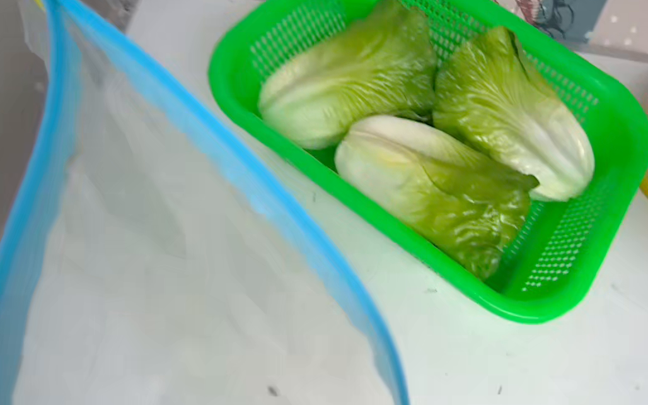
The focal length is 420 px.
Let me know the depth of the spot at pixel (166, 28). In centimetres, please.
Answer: about 56 centimetres
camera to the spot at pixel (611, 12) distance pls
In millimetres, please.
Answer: about 540 millimetres
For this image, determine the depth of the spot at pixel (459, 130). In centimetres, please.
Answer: about 39 centimetres
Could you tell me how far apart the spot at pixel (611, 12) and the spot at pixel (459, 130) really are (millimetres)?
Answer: about 353 millimetres
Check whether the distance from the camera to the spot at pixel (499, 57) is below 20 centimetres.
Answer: no
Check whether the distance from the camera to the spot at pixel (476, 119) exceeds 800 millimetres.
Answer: no
